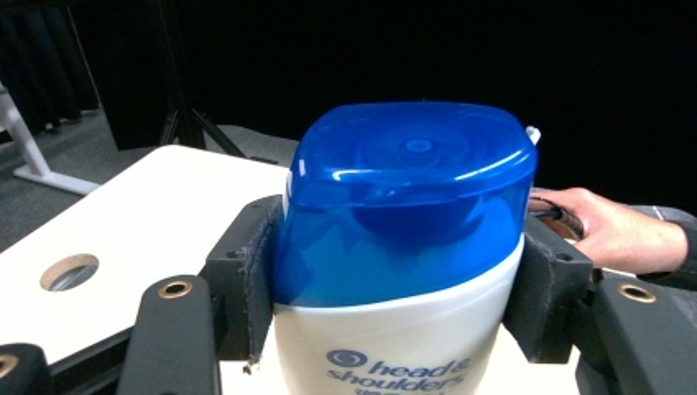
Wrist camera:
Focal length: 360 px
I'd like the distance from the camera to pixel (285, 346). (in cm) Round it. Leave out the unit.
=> 9
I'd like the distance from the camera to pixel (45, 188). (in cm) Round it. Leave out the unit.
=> 146
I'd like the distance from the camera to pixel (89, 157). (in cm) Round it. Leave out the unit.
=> 166
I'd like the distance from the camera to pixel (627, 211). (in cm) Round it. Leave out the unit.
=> 30
